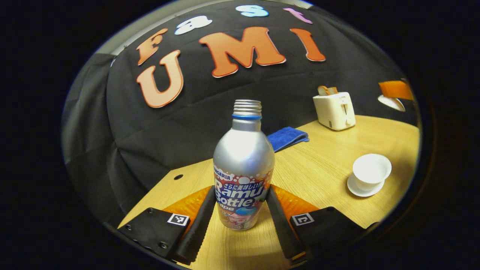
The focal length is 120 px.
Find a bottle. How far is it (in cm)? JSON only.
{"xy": [243, 168], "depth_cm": 9.0}
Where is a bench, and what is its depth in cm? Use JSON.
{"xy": [330, 150], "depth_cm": 28.0}
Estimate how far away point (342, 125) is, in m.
0.326
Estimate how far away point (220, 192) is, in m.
0.108
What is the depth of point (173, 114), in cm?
47.9
